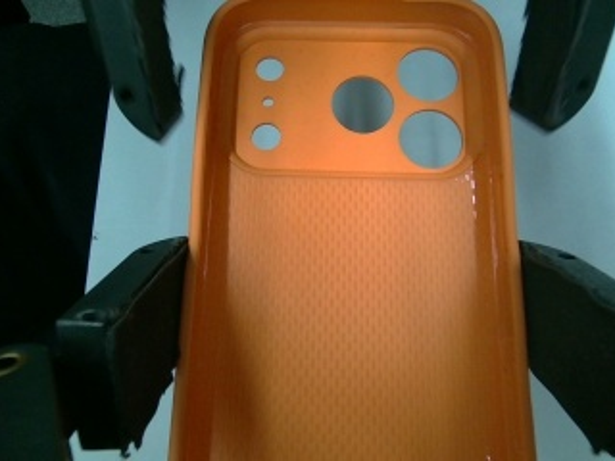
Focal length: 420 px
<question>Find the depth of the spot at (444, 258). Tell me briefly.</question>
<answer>Relative to the camera, the spot at (444, 258) sits at a depth of 90 millimetres.</answer>
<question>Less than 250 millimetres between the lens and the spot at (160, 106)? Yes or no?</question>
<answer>Yes.</answer>
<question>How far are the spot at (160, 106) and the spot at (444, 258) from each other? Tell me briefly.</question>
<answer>The spot at (160, 106) and the spot at (444, 258) are 77 millimetres apart.</answer>
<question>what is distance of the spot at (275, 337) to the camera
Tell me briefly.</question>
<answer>The spot at (275, 337) is at a depth of 87 millimetres.</answer>
